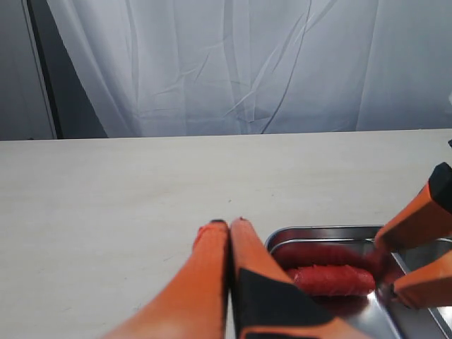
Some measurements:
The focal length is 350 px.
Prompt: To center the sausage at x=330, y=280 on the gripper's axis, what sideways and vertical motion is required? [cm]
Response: 9.6cm right, 15.3cm down

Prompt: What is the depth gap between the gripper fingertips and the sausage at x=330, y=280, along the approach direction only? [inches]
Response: 6.4in

